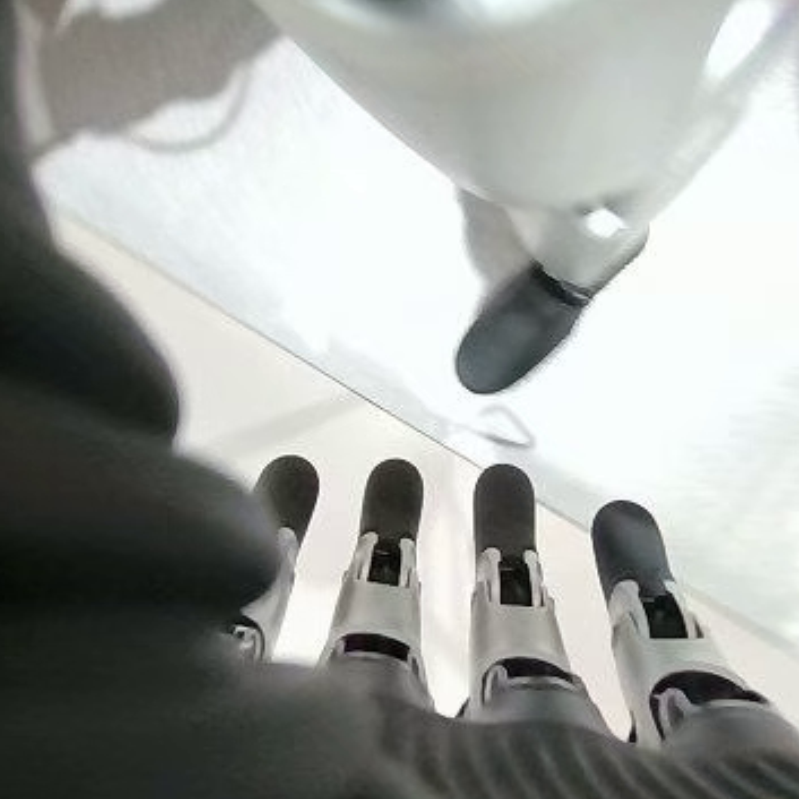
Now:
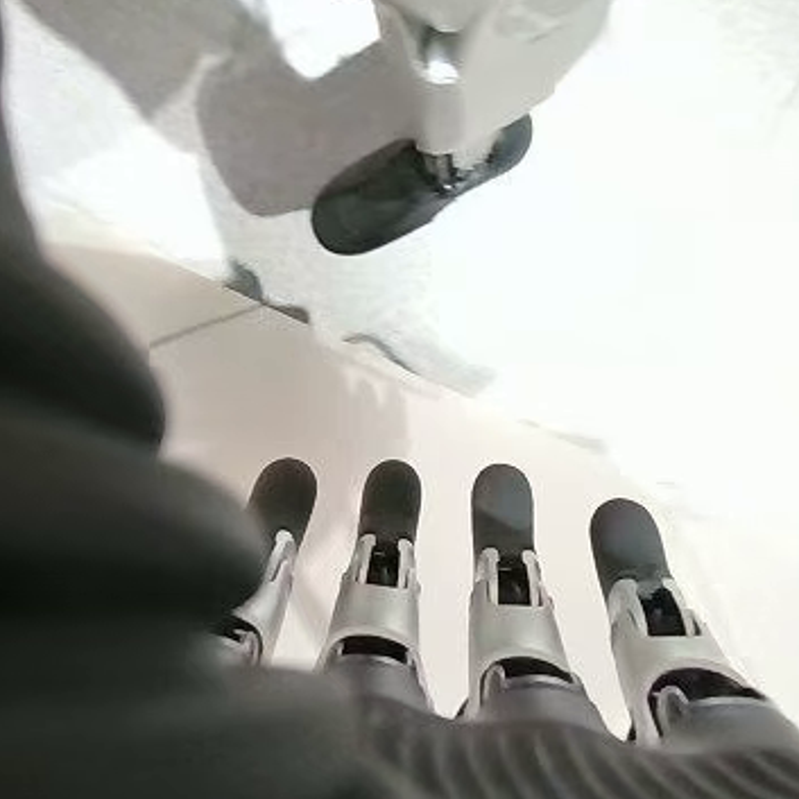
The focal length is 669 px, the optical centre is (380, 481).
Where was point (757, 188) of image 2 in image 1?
out of view
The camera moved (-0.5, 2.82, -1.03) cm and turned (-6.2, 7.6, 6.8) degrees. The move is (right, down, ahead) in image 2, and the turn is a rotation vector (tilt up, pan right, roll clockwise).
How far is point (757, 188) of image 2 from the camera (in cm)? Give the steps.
In image 1: out of view, so can't triangulate
Depth ≈ 55.9 cm
